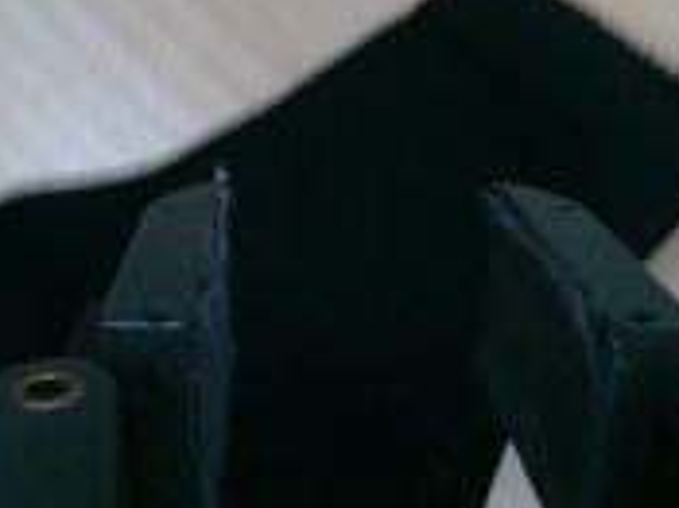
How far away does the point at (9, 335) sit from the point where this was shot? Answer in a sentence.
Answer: The point at (9, 335) has a depth from the camera of 14.6 centimeters.
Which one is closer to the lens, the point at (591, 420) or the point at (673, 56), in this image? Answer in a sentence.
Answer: The nearer to the camera, of the point at (591, 420) and the point at (673, 56), is the point at (591, 420).
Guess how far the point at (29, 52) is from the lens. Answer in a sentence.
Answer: The point at (29, 52) appears at a camera distance of 18.5 centimeters.
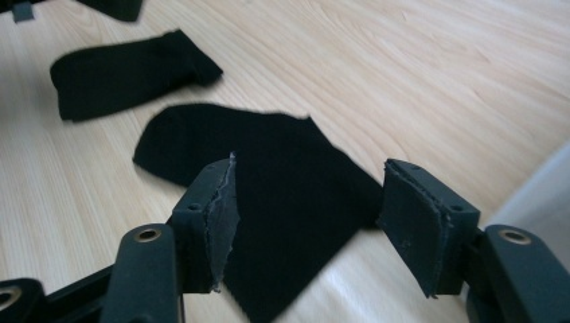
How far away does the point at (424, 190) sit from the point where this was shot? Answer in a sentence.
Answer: The point at (424, 190) has a depth from the camera of 7.7 centimeters.
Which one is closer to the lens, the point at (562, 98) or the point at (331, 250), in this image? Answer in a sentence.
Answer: The nearer to the camera, of the point at (562, 98) and the point at (331, 250), is the point at (331, 250).
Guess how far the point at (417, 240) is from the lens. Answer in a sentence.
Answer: The point at (417, 240) appears at a camera distance of 7.7 centimeters.
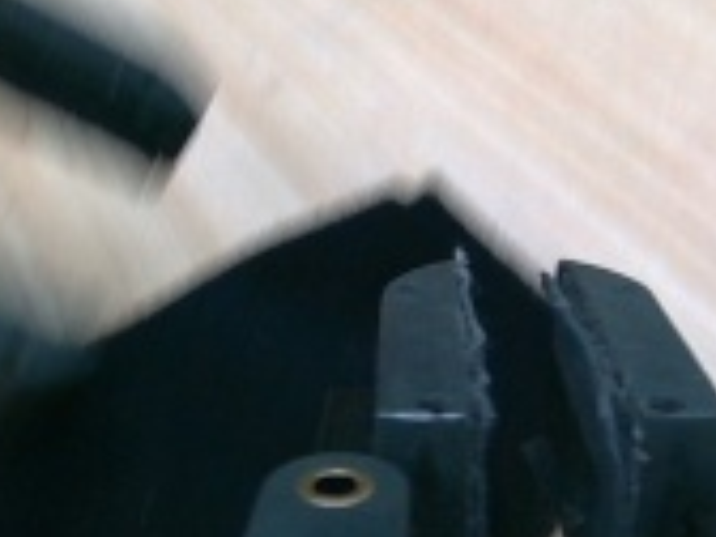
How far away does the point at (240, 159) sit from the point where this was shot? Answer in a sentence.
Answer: The point at (240, 159) has a depth from the camera of 25.8 centimeters.
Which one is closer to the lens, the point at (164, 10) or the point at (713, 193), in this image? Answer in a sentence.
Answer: The nearer to the camera, of the point at (164, 10) and the point at (713, 193), is the point at (713, 193).
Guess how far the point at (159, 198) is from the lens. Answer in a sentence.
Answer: The point at (159, 198) appears at a camera distance of 25.3 centimeters.
